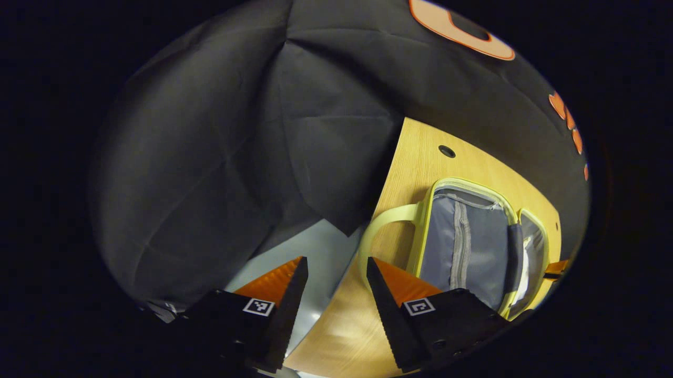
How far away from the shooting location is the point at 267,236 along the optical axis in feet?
2.33

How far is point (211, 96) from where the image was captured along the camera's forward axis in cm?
23.4

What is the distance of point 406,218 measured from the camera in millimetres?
211

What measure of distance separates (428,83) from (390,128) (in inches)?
9.57

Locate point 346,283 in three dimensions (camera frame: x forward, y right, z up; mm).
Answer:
(171, 12, -122)

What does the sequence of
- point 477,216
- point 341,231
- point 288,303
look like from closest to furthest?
point 288,303 → point 477,216 → point 341,231

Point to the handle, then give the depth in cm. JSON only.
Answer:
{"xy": [384, 220], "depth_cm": 21.2}

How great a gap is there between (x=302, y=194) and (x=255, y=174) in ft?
0.83

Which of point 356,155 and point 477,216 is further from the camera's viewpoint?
point 356,155

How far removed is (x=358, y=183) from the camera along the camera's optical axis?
691 mm

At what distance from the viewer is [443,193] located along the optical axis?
0.26m

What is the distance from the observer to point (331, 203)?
76.5 centimetres

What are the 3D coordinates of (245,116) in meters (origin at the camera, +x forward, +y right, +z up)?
(0.355, -0.237, 0.225)

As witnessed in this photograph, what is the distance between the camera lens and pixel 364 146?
0.58m

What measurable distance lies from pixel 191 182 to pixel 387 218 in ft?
1.42

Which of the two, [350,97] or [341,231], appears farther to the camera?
[341,231]

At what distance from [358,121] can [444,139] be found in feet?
0.97

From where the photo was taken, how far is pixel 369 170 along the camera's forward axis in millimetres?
653
